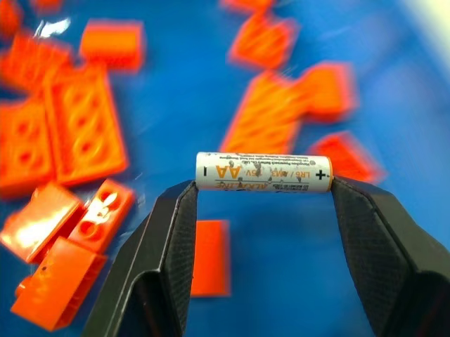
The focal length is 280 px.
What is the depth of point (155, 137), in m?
0.137
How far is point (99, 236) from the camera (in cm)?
10.9
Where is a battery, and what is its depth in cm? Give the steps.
Position in the image: (263, 172)
Opposite edges: (195, 170), (332, 175)
Size in pixels = √((332 - 195)² + (175 - 170)²) = 137 px
True size ≈ 4.9 cm
Depth = focal length · true size / size in pixels = 280 · 4.9 / 137 = 10.0 cm
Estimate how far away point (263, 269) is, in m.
0.110
